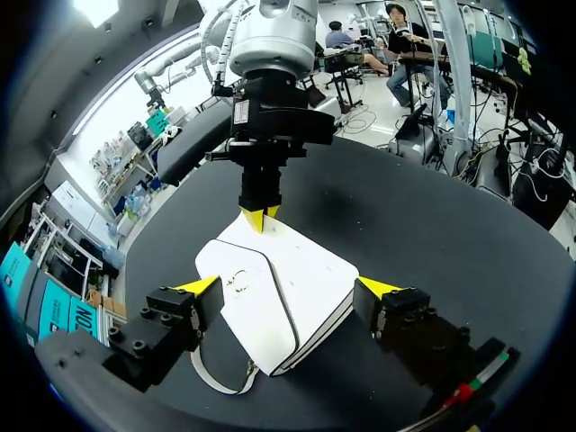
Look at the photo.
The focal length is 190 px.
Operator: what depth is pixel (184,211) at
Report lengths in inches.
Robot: 17.9in from the camera.
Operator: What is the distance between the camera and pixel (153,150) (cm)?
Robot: Somewhere near 328.9cm.
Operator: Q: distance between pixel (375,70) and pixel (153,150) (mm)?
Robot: About 5357mm, straight-line.
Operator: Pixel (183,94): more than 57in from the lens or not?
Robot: Yes
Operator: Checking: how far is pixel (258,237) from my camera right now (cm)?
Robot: It's about 23.6cm away.
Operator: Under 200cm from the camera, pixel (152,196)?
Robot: No
